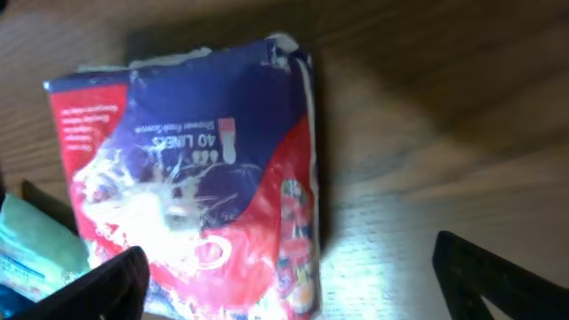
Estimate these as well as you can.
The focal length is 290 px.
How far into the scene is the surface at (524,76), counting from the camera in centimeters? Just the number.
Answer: 11.8
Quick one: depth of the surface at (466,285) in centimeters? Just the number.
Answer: 7.8
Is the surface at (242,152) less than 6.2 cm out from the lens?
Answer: no
